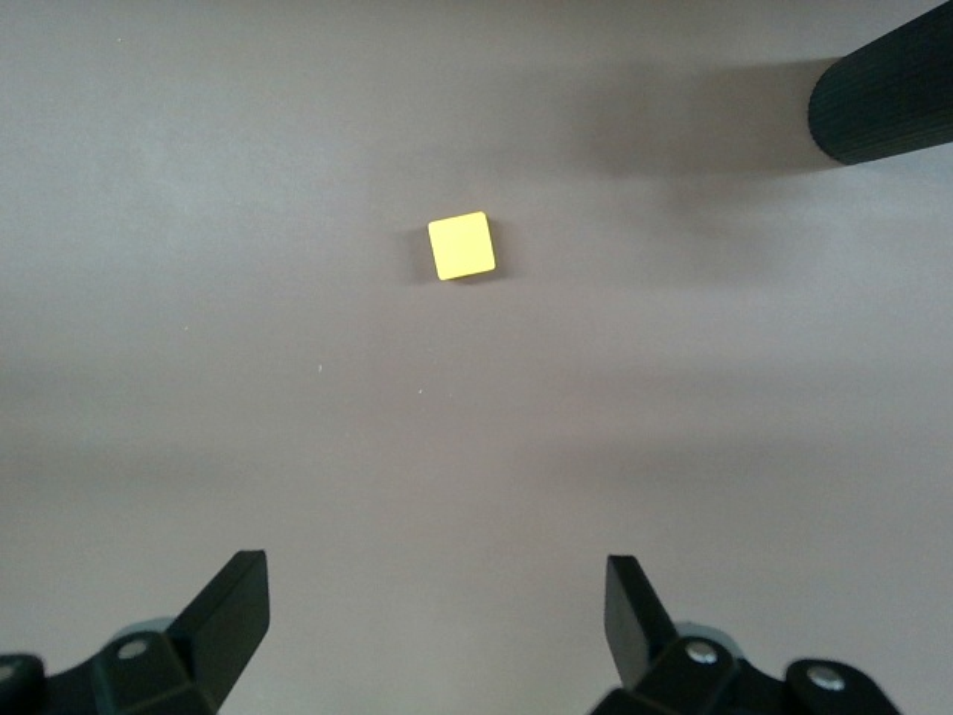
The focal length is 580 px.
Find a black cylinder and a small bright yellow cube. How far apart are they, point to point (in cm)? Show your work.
Black cylinder: at (882, 103), depth ≈ 41.9 cm
Small bright yellow cube: at (462, 245), depth ≈ 48.6 cm
Offset across the image ≈ 32.3 cm
Depth offset = 48.6 - 41.9 = 6.7 cm
Distance = √(offset across the image² + depth offset²) = √(32.3² + 6.7²) = 33.0 cm
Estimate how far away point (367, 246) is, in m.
0.534
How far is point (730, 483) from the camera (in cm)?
58.4
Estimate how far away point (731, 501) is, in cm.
58.7
